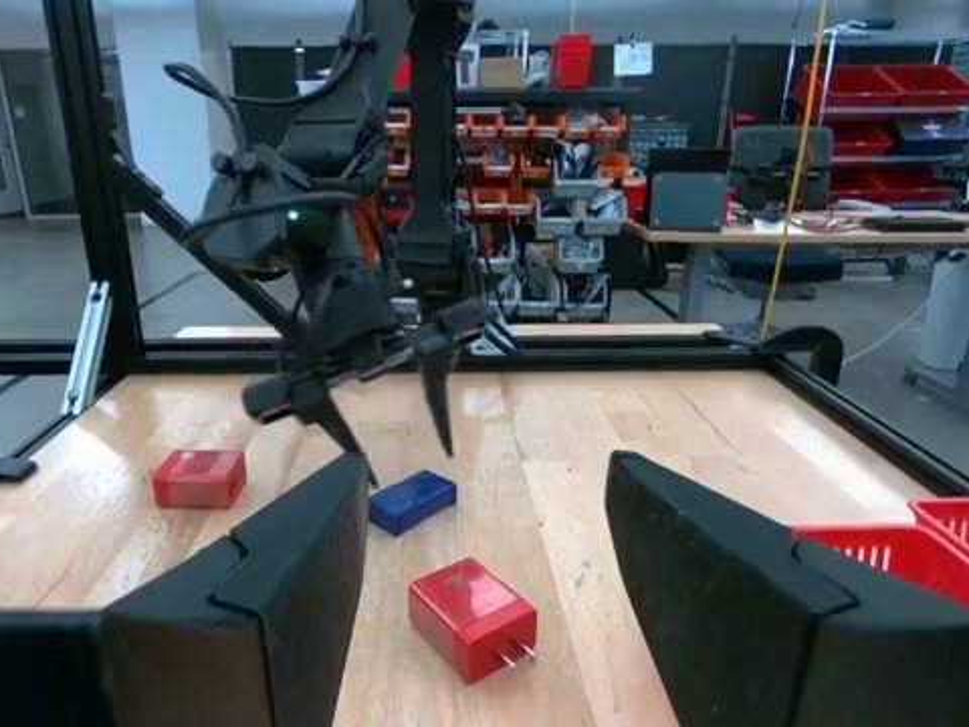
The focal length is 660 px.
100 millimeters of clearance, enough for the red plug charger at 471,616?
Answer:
yep
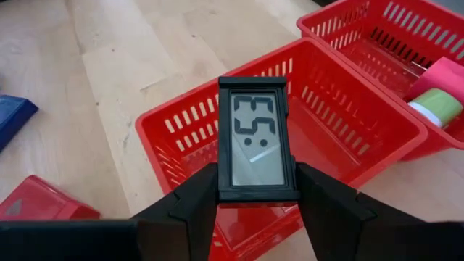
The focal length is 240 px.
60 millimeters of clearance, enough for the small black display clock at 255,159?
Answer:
yep
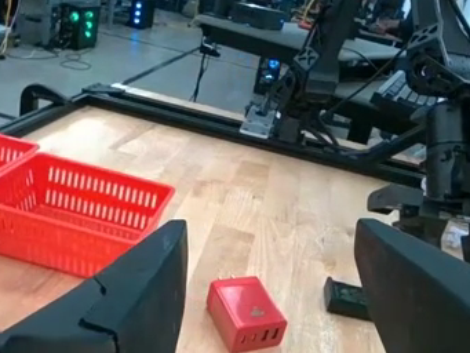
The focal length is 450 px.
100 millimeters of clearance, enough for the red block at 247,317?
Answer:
yep
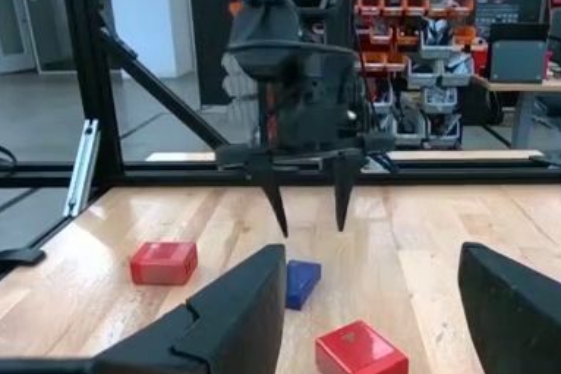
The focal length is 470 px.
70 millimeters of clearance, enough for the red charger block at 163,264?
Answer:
yep
